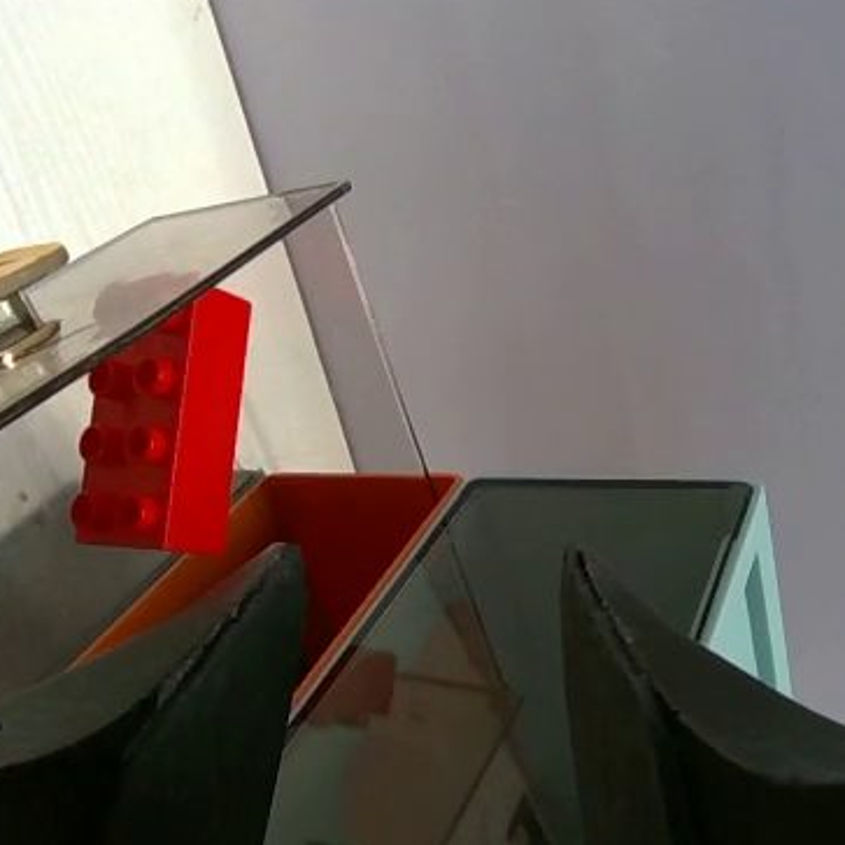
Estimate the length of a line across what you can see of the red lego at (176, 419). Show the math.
Physical span: about 3.5 cm
Edges: (94, 410), (237, 427)
Apparent span = sqrt((237 - 94)^2 + (427 - 410)^2) = 144 px
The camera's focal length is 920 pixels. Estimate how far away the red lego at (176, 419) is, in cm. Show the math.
Depth = focal length * physical span / apparent span = 920 * 3.5 / 144 = 22.4 cm
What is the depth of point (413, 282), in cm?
40.0
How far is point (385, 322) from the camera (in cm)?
41.6
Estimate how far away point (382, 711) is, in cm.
18.2
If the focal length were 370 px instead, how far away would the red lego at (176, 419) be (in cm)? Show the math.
Depth = focal length * physical span / apparent span = 370 * 3.5 / 144 = 9.0 cm
